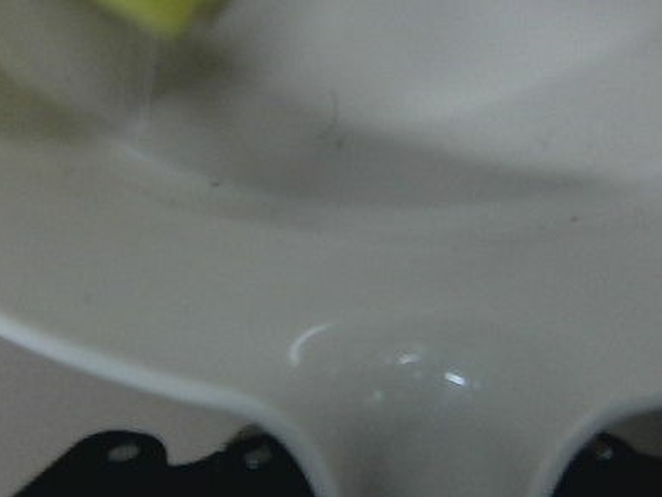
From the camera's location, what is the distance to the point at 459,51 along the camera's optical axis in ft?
0.497

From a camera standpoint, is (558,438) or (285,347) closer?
(558,438)

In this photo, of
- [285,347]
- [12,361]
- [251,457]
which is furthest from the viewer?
[12,361]

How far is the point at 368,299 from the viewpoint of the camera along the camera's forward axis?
141mm

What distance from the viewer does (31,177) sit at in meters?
0.150

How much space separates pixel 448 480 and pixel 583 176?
0.072 metres

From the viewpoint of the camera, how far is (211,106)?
157 mm

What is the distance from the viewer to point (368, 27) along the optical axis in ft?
0.498

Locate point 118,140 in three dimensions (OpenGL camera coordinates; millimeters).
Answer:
(-42, 22, -158)

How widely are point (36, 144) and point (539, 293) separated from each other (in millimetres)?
99

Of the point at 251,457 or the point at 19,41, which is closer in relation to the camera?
the point at 251,457

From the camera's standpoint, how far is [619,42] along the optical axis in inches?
5.88

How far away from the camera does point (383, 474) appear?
0.363 feet

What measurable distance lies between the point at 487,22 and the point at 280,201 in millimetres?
54

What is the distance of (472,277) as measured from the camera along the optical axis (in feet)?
0.473

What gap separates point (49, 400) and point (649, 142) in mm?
146

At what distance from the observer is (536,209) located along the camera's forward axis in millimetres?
154

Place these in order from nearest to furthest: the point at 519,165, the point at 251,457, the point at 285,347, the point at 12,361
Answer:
the point at 251,457 → the point at 285,347 → the point at 519,165 → the point at 12,361

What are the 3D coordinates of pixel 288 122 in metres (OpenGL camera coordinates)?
(-0.008, 0.025, -0.157)

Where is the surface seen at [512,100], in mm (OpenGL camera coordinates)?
(36, 29, -153)

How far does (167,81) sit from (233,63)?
1.4 centimetres

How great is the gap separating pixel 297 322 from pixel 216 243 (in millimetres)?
27

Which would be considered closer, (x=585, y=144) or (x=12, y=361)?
(x=585, y=144)
